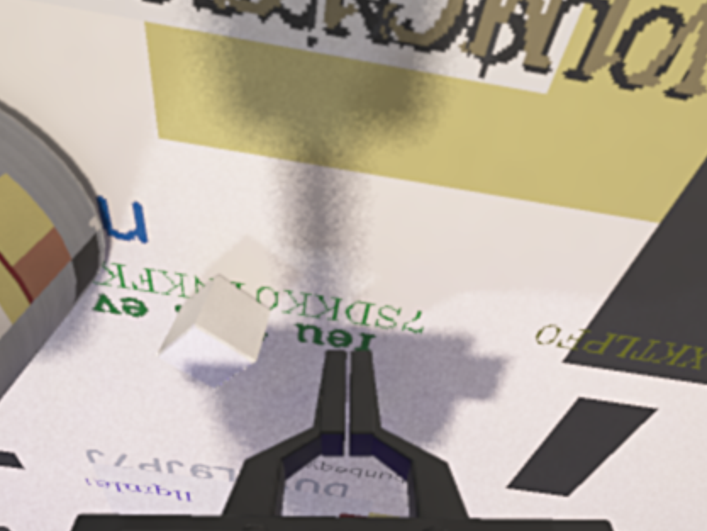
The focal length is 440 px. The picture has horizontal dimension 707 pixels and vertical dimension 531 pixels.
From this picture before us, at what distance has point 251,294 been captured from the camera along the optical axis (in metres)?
0.14

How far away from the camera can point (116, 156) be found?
108 mm

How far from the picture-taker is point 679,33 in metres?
0.08

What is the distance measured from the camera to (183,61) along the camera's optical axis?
0.09 meters

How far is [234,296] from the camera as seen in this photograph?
13.2 cm

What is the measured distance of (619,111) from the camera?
0.305 feet

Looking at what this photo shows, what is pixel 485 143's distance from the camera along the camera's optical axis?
0.10m

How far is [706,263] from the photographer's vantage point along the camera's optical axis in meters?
0.12

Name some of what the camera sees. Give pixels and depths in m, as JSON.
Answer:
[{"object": "block", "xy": [216, 333], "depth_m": 0.120}]

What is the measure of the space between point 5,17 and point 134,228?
0.06 metres

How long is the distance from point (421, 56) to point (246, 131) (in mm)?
43

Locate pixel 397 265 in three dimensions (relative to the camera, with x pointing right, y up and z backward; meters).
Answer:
(0.012, 0.000, -0.126)

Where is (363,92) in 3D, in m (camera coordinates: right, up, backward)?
(0.002, 0.038, -0.094)
